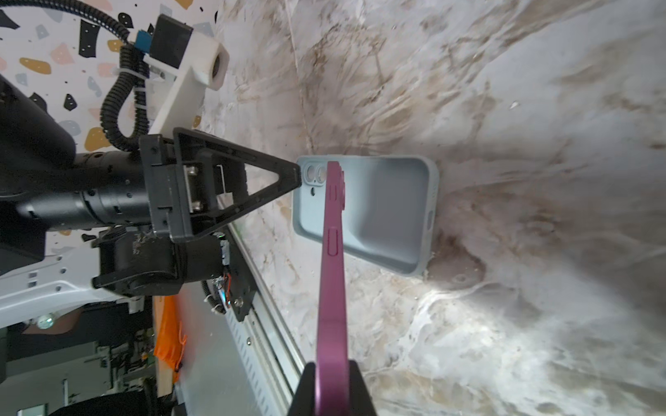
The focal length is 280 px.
Q1. I need the actual distance from pixel (223, 383) to pixel (522, 126), not the on-screen one.
A1. 52 cm

Q2. I need the actual distance from pixel (522, 223) to pixel (468, 10), not the on-screen one.
A2. 12 cm

Q3. Is it pixel (468, 10) or pixel (522, 126) that's farther from the camera?
A3. Pixel (468, 10)

Q4. Let me check the distance from pixel (522, 344) to pixel (294, 95).
A4. 27 cm

Q5. please estimate depth for pixel (522, 223)
A5. 14 cm

Q6. Who is nearer to the camera, pixel (294, 95) or pixel (331, 275)?
A6. Pixel (331, 275)

Q7. Please tell me the depth of pixel (223, 383) as seen from the camera.
A7. 45 cm

Q8. Depth reading at pixel (522, 344)?
A8. 14 cm

